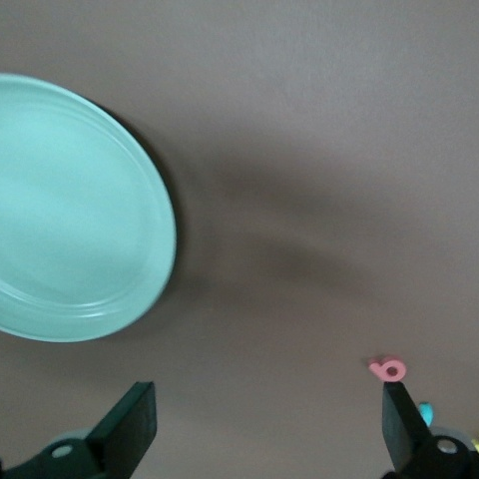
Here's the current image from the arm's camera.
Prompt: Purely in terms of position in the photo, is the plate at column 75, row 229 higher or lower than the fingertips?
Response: The plate at column 75, row 229 is higher in the photo.

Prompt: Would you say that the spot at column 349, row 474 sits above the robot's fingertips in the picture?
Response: No.

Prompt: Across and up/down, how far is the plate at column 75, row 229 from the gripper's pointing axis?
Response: You'd move 16.3cm to the left and 6.1cm up.

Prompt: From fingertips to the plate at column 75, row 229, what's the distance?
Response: The plate at column 75, row 229 sits 22.7cm from the gripper's fingertips.

